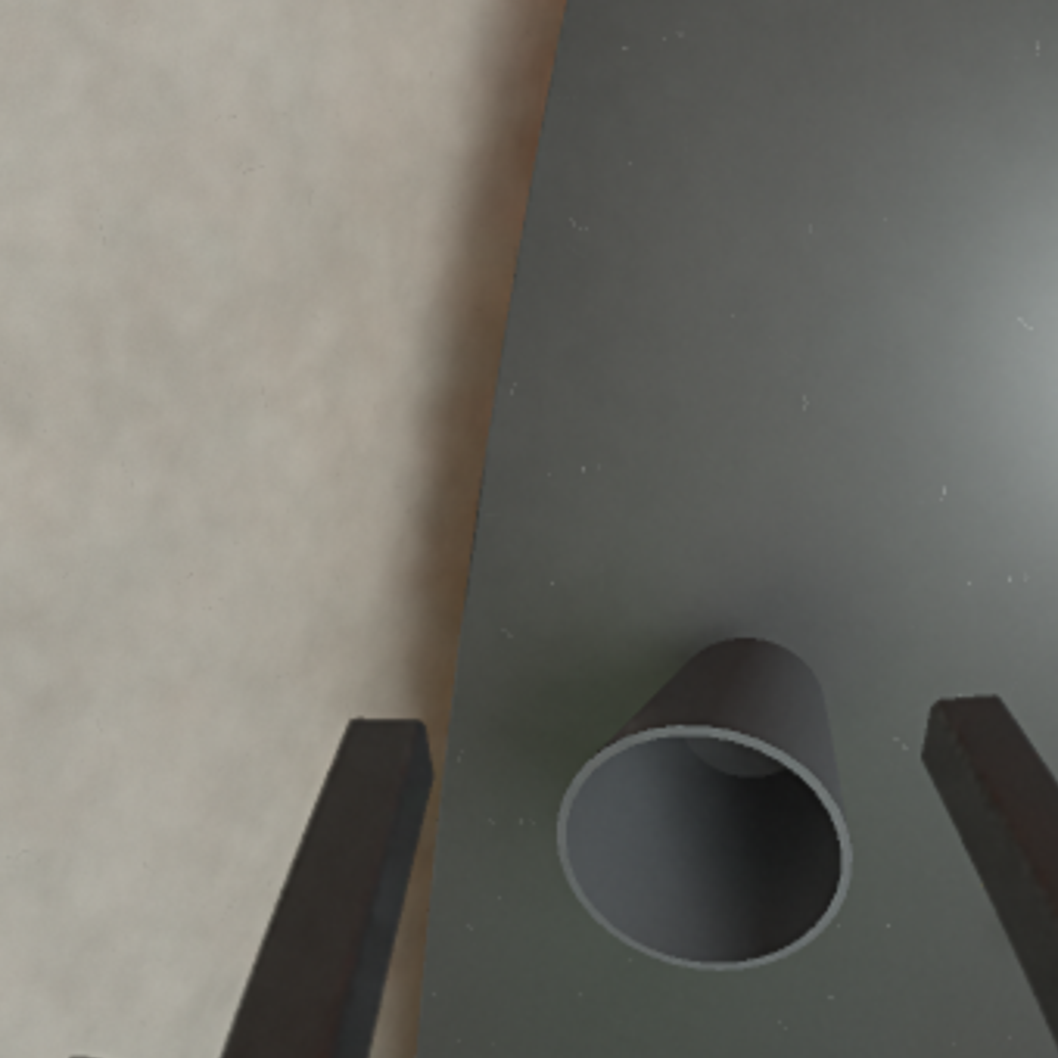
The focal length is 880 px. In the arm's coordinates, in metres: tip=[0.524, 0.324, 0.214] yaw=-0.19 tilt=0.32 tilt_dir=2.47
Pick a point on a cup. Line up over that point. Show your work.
Cup: pixel (714, 813)
Going straight down, the gripper lands at: (794, 472)
Offset right in the picture ≈ -0.024 m
Offset up in the picture ≈ -0.131 m
Picture right, in the arm's axes = (cos(yaw), sin(yaw)) = (cos(-0.19), sin(-0.19)) = (0.982, -0.189)
Picture up, in the arm's axes = (-sin(yaw), cos(yaw)) = (0.189, 0.982)
Move = offset right * picture right + offset up * picture up = -0.024 * (0.982, -0.189) + (-0.131) * (0.189, 0.982) = (-0.048, -0.124) m
Target = tip + move = (0.524, 0.324) + (-0.048, -0.124) = (0.476, 0.200) m
Length of the move = sqrt((-0.048)^2 + (-0.124)^2) = 0.133 m
Lined up to begin with (within 0.02 m)? 0.133 >= 0.02, so no
